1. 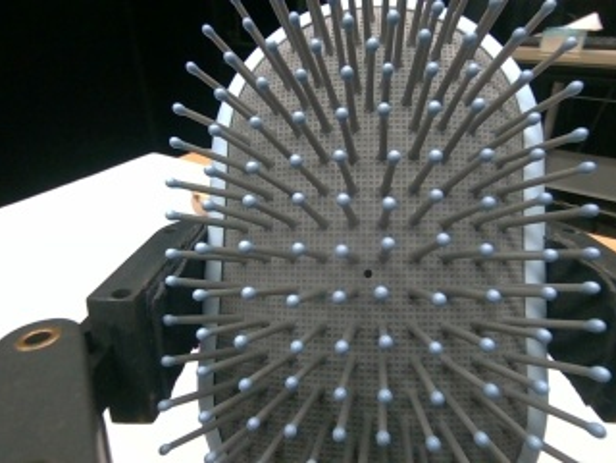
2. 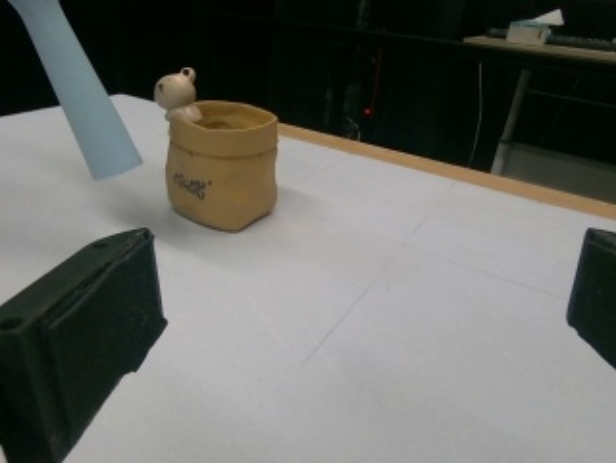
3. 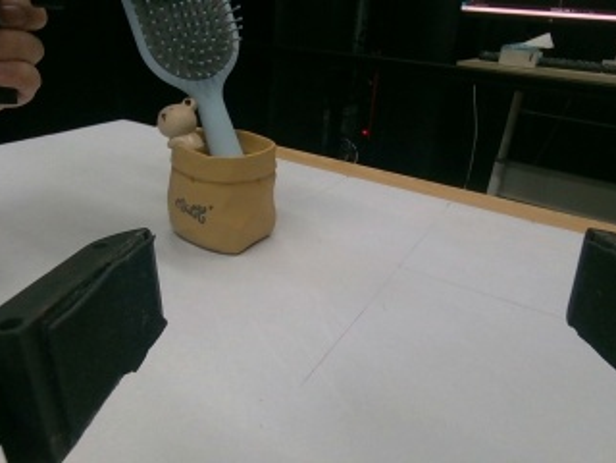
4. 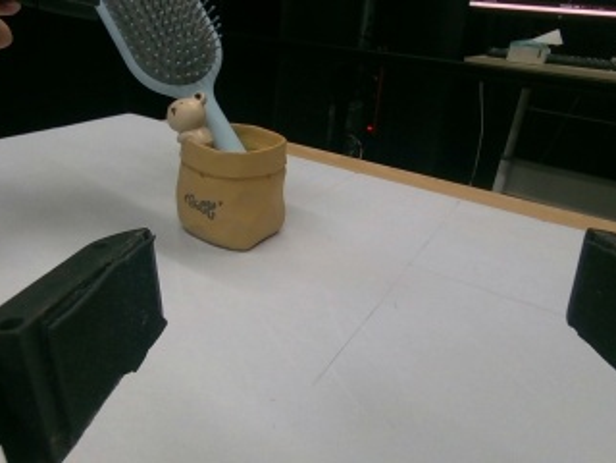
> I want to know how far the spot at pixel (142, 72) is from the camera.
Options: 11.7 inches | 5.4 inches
11.7 inches
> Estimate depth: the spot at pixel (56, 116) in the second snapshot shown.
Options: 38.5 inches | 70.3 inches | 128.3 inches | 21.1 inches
21.1 inches
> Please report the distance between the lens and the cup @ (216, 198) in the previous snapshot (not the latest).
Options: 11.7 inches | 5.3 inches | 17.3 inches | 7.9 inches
11.7 inches
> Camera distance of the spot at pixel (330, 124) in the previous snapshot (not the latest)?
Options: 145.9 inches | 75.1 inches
75.1 inches
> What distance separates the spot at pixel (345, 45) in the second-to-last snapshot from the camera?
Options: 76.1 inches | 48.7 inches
76.1 inches
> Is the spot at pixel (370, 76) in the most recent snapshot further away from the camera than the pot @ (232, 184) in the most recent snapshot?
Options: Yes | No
Yes
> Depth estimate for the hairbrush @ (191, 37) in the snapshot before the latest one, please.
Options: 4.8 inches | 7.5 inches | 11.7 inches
11.7 inches
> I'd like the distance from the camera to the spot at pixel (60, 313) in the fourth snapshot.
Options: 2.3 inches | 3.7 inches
2.3 inches
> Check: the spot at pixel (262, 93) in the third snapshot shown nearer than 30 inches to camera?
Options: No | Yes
No
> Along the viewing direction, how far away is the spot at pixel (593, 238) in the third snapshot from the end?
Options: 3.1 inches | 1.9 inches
3.1 inches
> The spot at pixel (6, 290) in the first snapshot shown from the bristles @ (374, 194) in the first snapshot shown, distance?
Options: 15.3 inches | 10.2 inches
15.3 inches
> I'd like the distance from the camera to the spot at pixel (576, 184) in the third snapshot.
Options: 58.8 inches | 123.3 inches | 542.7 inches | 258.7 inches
58.8 inches
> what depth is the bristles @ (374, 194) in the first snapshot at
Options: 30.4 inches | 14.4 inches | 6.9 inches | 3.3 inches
3.3 inches
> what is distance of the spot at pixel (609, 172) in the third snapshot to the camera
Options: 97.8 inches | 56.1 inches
56.1 inches
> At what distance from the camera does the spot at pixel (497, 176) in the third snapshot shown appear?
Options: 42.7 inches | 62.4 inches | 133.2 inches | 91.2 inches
62.4 inches
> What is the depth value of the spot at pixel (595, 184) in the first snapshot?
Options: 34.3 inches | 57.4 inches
57.4 inches
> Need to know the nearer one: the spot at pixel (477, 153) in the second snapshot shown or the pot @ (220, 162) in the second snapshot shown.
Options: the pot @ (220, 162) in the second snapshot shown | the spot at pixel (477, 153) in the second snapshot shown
the pot @ (220, 162) in the second snapshot shown
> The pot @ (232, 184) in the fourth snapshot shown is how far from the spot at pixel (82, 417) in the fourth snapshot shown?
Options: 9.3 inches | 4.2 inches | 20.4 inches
9.3 inches
